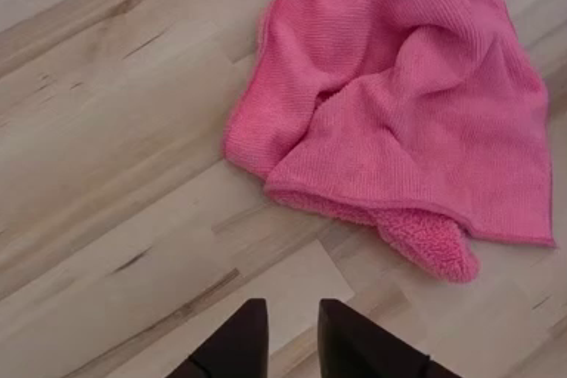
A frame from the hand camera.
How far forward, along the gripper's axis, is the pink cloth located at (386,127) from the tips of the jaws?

7.3 in ahead.

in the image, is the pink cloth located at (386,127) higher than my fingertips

Yes.

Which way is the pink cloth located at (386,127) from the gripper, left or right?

The pink cloth located at (386,127)? right.

